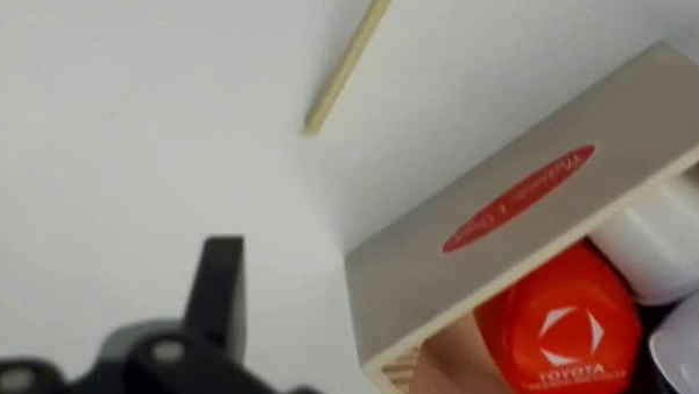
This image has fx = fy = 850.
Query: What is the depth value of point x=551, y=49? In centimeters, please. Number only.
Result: 28.7
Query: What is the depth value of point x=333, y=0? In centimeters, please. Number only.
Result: 27.3
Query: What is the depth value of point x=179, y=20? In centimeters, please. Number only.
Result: 27.1
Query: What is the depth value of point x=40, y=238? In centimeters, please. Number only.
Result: 30.2
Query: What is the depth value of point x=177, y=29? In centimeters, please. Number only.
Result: 27.2
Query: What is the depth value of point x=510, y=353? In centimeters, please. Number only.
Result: 28.4
